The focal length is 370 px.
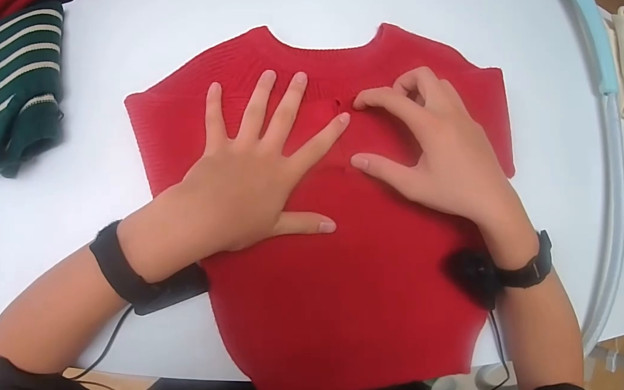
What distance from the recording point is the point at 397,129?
35.8 centimetres

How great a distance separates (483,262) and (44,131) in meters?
0.44

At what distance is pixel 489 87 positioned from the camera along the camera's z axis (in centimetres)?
37.0

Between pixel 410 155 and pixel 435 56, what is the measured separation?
0.13 metres

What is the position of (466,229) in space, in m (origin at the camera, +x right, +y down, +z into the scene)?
(0.166, 0.032, 0.369)

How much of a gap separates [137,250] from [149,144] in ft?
0.37

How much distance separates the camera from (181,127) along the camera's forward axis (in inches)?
12.48

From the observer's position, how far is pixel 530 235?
0.29 metres

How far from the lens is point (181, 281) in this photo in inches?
10.98

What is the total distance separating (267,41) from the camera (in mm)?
359

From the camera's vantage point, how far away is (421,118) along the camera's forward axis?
1.034 feet

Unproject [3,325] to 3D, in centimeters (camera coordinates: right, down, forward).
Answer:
(-28.4, 11.1, 23.4)

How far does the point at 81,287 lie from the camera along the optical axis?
25.9 cm

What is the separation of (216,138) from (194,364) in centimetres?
49.3

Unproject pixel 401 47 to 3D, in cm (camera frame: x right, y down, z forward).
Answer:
(10.1, -16.5, 37.6)

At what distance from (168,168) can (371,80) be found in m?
0.22

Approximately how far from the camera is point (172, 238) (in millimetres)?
241

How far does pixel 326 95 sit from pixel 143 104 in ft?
0.58
